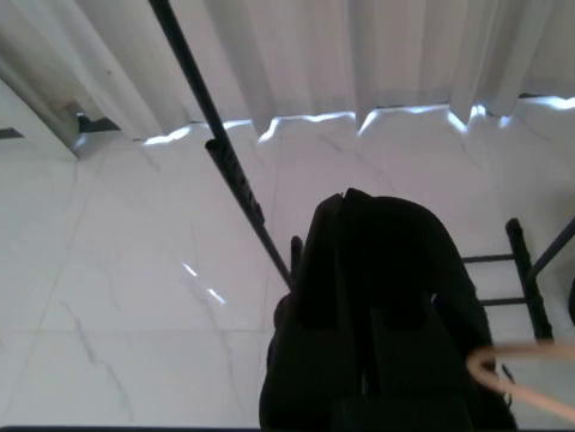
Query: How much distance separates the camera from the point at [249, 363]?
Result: The point at [249, 363] sits 117 centimetres from the camera.
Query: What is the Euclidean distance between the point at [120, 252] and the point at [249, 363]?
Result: In the real scene, the point at [120, 252] and the point at [249, 363] are separated by 65 centimetres, point to point.
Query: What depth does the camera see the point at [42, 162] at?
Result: The point at [42, 162] sits 175 centimetres from the camera.
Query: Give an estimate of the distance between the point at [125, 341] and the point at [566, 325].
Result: The direct distance between the point at [125, 341] and the point at [566, 325] works out to 134 centimetres.
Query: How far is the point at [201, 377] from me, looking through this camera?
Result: The distance from the camera to the point at [201, 377] is 117 centimetres.
